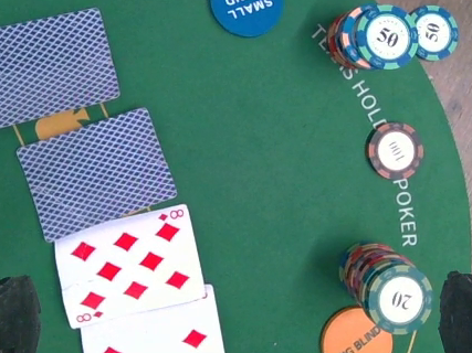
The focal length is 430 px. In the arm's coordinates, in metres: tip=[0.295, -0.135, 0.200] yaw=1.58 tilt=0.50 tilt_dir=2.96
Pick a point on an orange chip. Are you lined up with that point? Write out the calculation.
Orange chip: at (356, 349)
Where the gripper would land: (209, 214)
Offset right in the picture ~ 0.097 m
Offset up in the picture ~ -0.092 m
Picture right, in the arm's axes = (cos(yaw), sin(yaw)) = (cos(1.58), sin(1.58)) = (-0.009, 1.000)
Picture up, in the arm's axes = (-sin(yaw), cos(yaw)) = (-1.000, -0.009)
Move = offset right * picture right + offset up * picture up = 0.097 * (-0.009, 1.000) + (-0.092) * (-1.000, -0.009) = (0.091, 0.098) m
Goal = tip + move = (0.295, -0.135) + (0.091, 0.098) = (0.386, -0.037) m
Length of the move = sqrt(0.091**2 + 0.098**2) = 0.134 m
Lined up (within 0.02 m)? 0.134 >= 0.02, so no
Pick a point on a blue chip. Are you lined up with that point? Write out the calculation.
Blue chip: at (245, 12)
Where the gripper would land: (209, 214)
Offset right in the picture ~ 0.025 m
Offset up in the picture ~ 0.133 m
Picture right, in the arm's axes = (cos(yaw), sin(yaw)) = (cos(1.58), sin(1.58)) = (-0.009, 1.000)
Picture up, in the arm's axes = (-sin(yaw), cos(yaw)) = (-1.000, -0.009)
Move = offset right * picture right + offset up * picture up = 0.025 * (-0.009, 1.000) + 0.133 * (-1.000, -0.009) = (-0.133, 0.024) m
Goal = tip + move = (0.295, -0.135) + (-0.133, 0.024) = (0.162, -0.111) m
Length of the move = sqrt((-0.133)**2 + 0.024**2) = 0.135 m
Lined up (within 0.02 m)? 0.135 >= 0.02, so no
